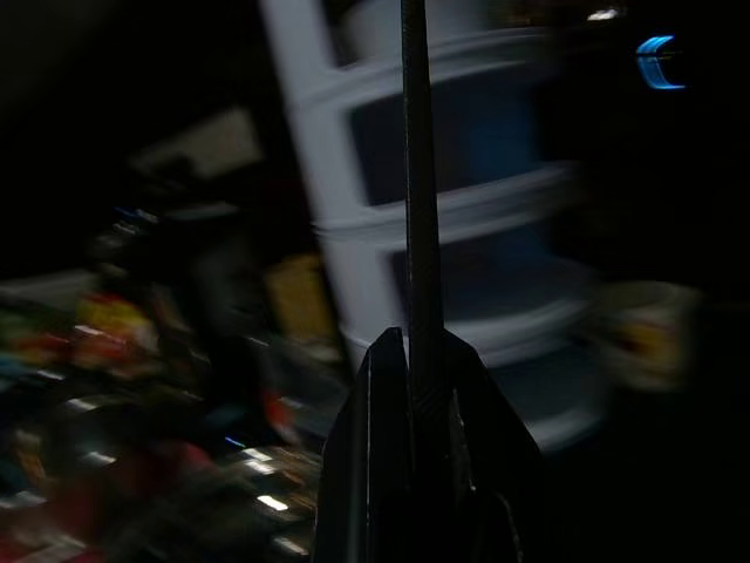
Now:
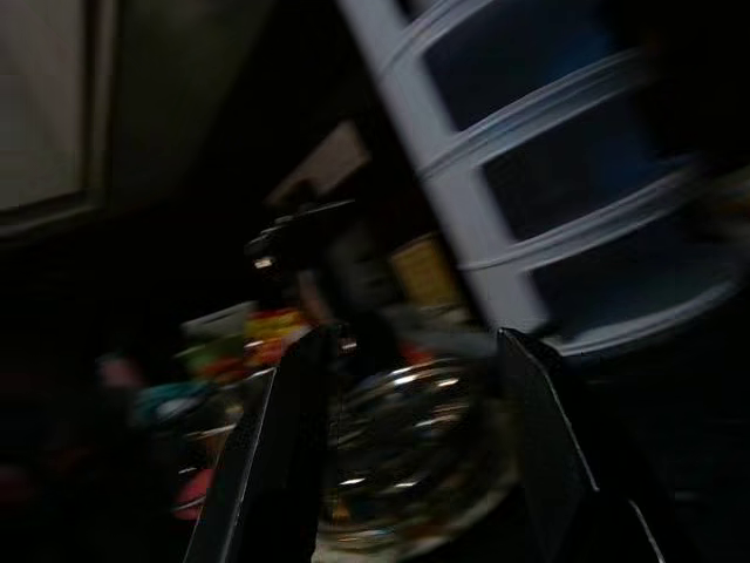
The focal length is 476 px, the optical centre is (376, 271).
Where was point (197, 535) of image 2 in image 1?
on the gripper
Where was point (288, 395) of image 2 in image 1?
on the gripper
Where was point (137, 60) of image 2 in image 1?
out of view
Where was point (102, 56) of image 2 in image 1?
out of view
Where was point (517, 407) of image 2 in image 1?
on the gripper
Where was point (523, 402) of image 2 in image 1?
on the gripper
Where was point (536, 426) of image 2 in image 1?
on the gripper
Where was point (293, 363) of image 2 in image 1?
on the gripper
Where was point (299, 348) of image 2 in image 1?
on the gripper
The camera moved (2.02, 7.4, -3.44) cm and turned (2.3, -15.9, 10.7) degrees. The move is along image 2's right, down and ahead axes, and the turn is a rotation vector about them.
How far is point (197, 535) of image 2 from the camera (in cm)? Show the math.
Match in image 1: it moves with the camera, so can't triangulate
Estimated depth ≈ 6.2 cm
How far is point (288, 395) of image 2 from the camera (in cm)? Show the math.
Match in image 1: it moves with the camera, so can't triangulate
Estimated depth ≈ 8.0 cm
